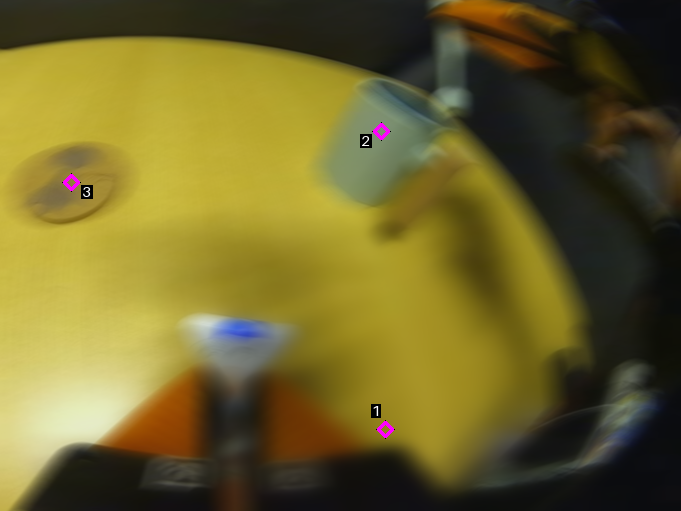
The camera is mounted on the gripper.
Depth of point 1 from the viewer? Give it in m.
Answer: The distance from the camera to point 1 is 0.171 m.
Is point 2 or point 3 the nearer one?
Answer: Of point 2 and point 3, nearest the camera position is point 3.
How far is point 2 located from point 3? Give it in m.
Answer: distance from point 2 to point 3 is roughly 0.227 m
